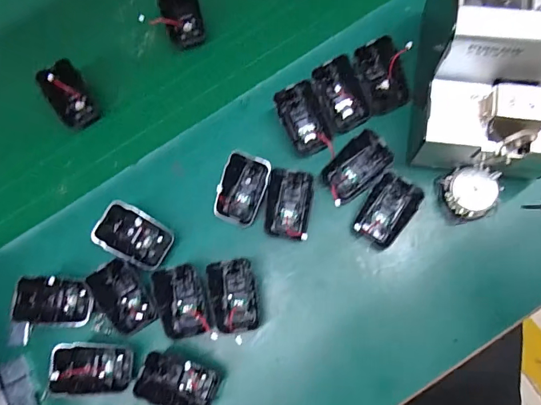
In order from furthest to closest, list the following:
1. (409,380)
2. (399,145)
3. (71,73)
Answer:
(71,73) → (399,145) → (409,380)

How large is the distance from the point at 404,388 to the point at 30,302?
0.362 m

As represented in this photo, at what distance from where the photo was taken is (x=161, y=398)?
36.7cm

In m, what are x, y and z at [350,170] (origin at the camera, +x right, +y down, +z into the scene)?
(0.081, -0.032, 0.403)

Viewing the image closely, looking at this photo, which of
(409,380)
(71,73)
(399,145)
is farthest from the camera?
(71,73)

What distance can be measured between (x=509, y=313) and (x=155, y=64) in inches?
18.15

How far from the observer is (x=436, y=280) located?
0.385 metres

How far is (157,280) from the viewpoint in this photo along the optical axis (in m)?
0.393

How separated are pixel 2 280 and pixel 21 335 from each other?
0.066 metres

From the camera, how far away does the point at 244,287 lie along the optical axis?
0.396 m

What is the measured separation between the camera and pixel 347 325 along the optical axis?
1.260 feet

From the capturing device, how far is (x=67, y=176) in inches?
18.15

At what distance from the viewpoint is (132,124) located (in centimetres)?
47.2

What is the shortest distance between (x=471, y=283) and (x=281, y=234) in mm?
190

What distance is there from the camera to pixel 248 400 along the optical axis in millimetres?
381

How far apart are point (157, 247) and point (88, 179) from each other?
0.123m

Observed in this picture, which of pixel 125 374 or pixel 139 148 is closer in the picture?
pixel 125 374

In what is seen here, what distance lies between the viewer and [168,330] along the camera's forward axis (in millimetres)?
391

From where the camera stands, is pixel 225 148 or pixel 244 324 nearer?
pixel 244 324

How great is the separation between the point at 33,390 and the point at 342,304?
313 mm

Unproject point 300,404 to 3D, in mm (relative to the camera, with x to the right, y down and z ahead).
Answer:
(28, 190, 377)

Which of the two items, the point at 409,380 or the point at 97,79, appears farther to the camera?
the point at 97,79

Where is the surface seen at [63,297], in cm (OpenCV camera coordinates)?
(-20.7, 9.6, 41.5)
